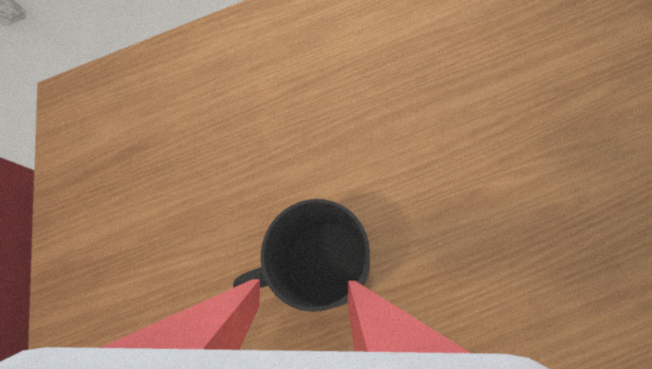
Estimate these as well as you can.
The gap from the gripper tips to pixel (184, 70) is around 40 cm.
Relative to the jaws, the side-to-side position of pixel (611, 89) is 32 cm right.
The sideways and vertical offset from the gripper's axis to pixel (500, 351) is 16 cm right and 9 cm down.
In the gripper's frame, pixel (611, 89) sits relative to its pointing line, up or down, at 15 cm up.
